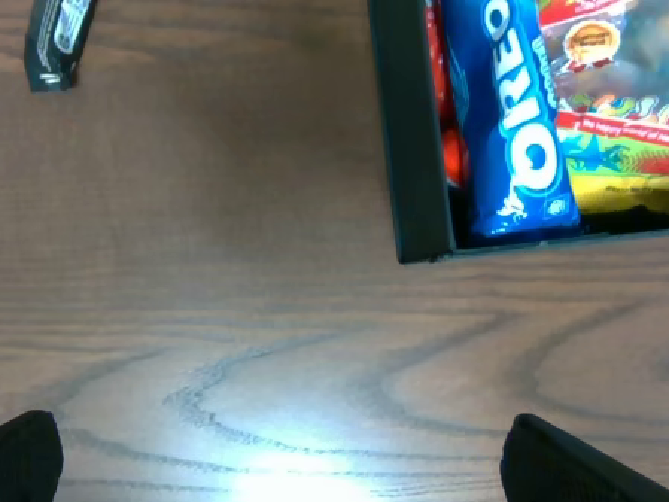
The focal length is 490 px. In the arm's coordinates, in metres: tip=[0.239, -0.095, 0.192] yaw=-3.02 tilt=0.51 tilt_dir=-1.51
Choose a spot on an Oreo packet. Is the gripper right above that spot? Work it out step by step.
Oreo packet: pixel (504, 91)
Spot straight below the gripper: (264, 343)
Gap right in the image: about 0.104 m
Gap up in the image: about 0.120 m
Image right, in the arm's axes = (cos(yaw), sin(yaw)) = (cos(-3.02), sin(-3.02)) = (-0.993, -0.121)
Image up, in the arm's axes = (-sin(yaw), cos(yaw)) = (0.121, -0.993)
Move = gap right * image right + gap up * image up = 0.104 * (-0.993, -0.121) + 0.120 * (0.121, -0.993) = (-0.089, -0.132) m
New position = tip + move = (0.239, -0.095) + (-0.089, -0.132) = (0.150, -0.227) m
Length of the move = sqrt((-0.089)^2 + (-0.132)^2) = 0.159 m
Lined up (within 0.02 m)? 0.159 >= 0.02, so no
